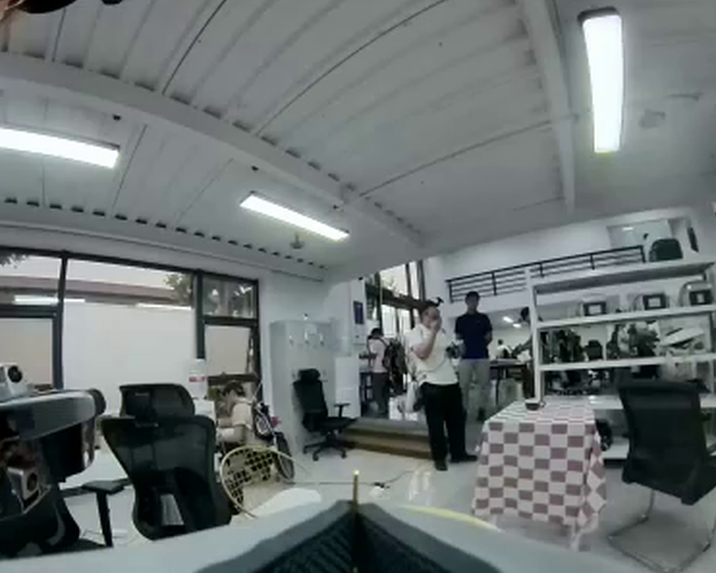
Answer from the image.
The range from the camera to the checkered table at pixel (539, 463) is 1.26 metres.
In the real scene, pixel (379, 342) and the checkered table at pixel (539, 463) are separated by 4.17 metres, point to point.
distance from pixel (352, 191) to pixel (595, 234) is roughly 7.57 metres
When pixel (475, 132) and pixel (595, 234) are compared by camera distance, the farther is pixel (595, 234).
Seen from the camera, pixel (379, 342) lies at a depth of 5.38 metres.
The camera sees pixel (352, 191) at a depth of 3.14 metres.
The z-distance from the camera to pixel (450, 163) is 2.79 metres.
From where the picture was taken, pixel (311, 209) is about 3.52 metres away.
